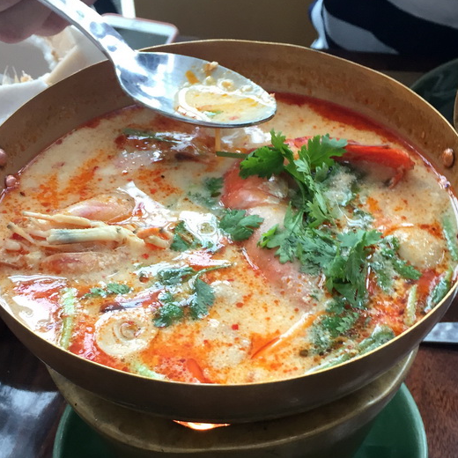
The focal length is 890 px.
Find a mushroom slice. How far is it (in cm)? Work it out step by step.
Location: (124, 331)
Opposite edges: (96, 341), (152, 323)
Size in pixels = √((152 - 96)² + (341 - 323)²) = 59 px
Actual size ≈ 2.2 cm
Distance from the camera = focal length × actual size / size in pixels = 890 × 2.2 / 59 = 33.2 cm
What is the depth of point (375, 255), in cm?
35.1
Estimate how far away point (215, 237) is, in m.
0.37
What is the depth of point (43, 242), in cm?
35.2
